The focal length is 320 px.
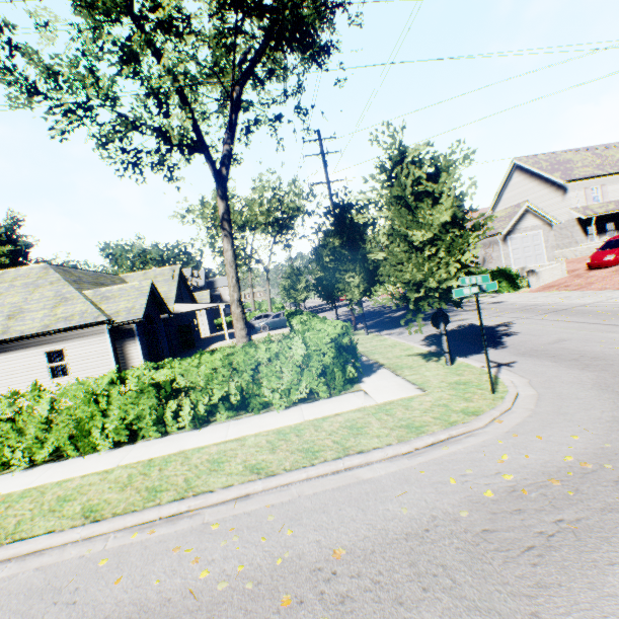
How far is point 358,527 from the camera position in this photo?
3.95m

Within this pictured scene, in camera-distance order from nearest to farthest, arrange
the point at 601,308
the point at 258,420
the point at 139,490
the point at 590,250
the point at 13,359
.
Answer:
the point at 139,490
the point at 258,420
the point at 601,308
the point at 13,359
the point at 590,250

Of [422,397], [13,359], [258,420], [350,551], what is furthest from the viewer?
[13,359]

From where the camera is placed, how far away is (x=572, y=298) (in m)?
16.5

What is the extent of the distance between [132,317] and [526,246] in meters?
31.8

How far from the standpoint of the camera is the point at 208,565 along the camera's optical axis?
3.81 metres

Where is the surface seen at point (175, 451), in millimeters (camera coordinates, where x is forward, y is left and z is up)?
(6989, 2855, -3024)

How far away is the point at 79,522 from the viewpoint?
502 centimetres

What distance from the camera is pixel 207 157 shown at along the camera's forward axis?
45.6 ft

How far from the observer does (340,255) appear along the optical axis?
16185 mm

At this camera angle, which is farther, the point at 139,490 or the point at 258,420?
the point at 258,420

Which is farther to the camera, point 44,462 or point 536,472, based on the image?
point 44,462

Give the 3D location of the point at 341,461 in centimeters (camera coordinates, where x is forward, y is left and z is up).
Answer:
(527, -52, -245)

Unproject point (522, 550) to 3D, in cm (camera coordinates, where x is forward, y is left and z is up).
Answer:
(321, -209, -237)

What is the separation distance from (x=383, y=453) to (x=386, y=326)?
14706mm

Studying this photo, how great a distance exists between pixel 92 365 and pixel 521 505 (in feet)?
60.5

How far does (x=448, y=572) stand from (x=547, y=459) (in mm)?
2387

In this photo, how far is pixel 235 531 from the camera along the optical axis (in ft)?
14.1

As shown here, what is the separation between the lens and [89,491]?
19.4 feet

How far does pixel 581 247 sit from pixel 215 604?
34175 mm

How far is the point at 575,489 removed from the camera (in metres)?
3.82

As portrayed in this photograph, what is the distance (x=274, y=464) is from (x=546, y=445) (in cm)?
423
